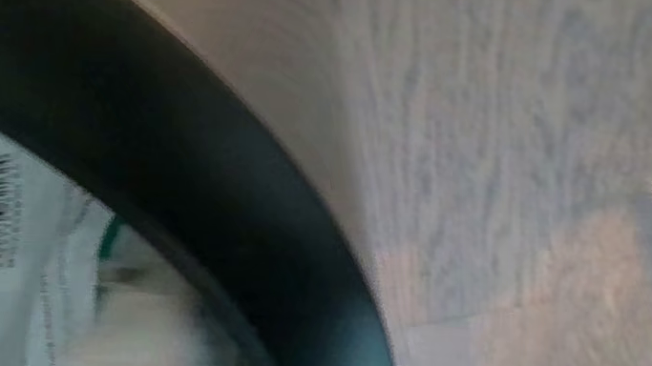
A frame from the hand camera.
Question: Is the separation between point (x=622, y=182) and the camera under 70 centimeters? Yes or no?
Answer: Yes

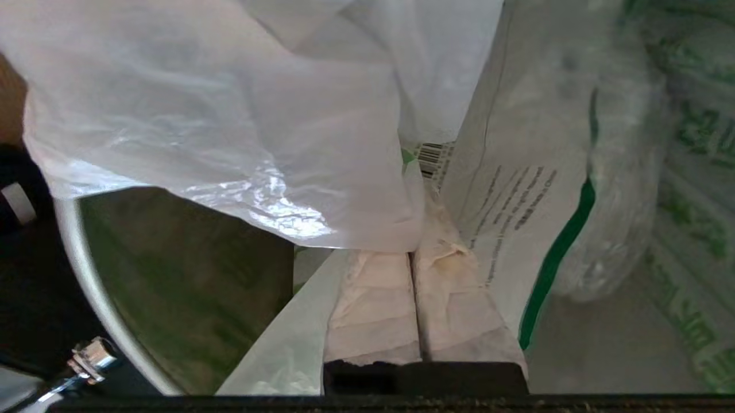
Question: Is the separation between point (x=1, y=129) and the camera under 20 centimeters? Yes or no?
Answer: No

